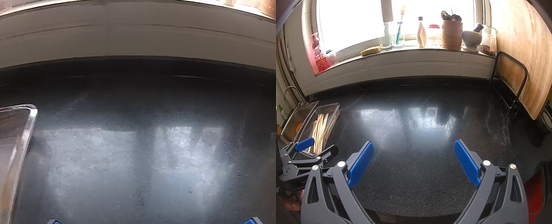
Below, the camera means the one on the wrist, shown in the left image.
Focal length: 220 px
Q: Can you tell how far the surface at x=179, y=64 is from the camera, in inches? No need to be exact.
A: 19 in
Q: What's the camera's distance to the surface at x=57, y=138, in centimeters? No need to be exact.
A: 34 cm
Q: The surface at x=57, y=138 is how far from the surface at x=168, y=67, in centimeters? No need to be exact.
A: 29 cm
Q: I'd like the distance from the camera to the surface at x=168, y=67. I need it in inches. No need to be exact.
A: 20 in
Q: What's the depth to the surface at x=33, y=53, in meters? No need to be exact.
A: 0.47 m
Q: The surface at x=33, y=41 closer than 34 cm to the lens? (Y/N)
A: N
